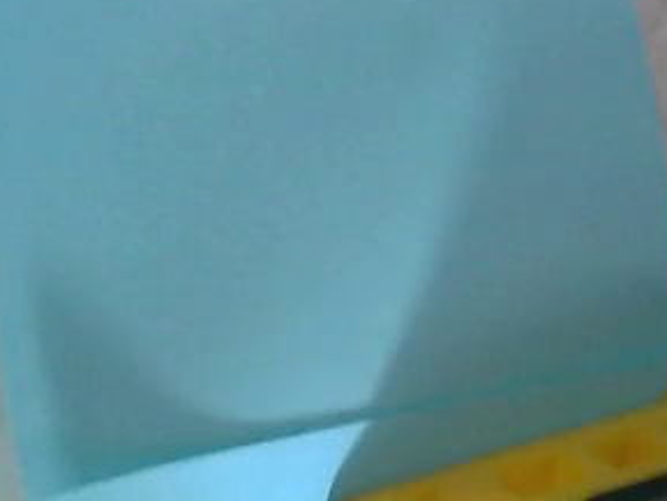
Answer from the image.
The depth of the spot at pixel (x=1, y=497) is 13.9 cm.
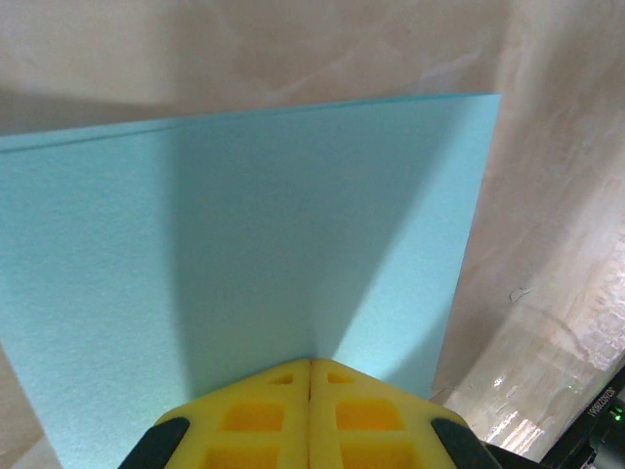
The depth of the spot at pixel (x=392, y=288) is 9.9 cm.
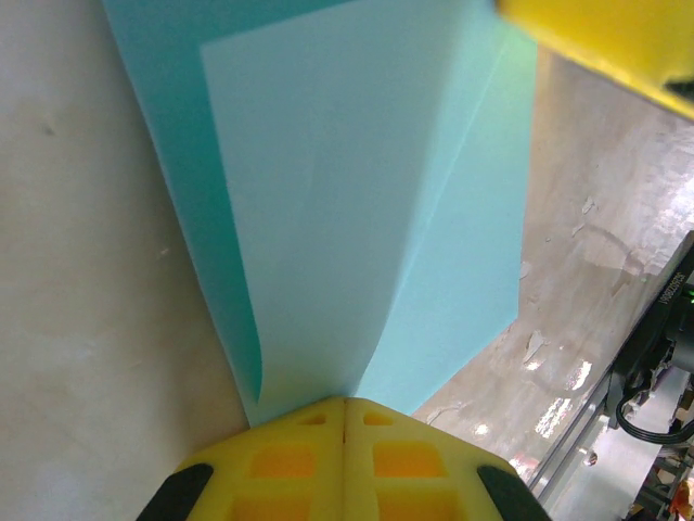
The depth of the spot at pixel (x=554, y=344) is 18.5 cm.
